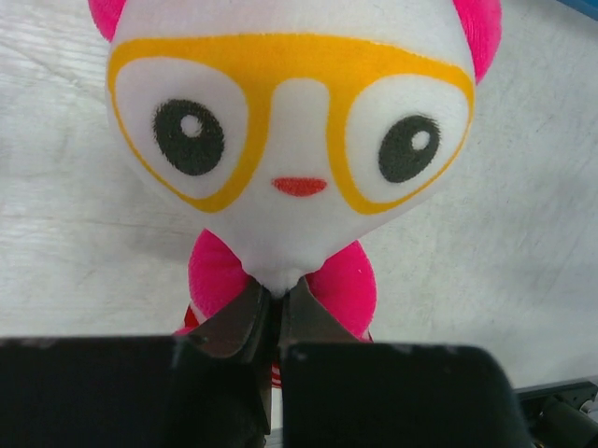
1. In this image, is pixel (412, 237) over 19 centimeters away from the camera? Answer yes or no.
Yes
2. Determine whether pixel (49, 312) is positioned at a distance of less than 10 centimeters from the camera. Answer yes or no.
No
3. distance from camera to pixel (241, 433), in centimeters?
6.4
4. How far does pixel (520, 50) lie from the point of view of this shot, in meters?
0.303
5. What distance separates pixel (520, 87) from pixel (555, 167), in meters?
0.097
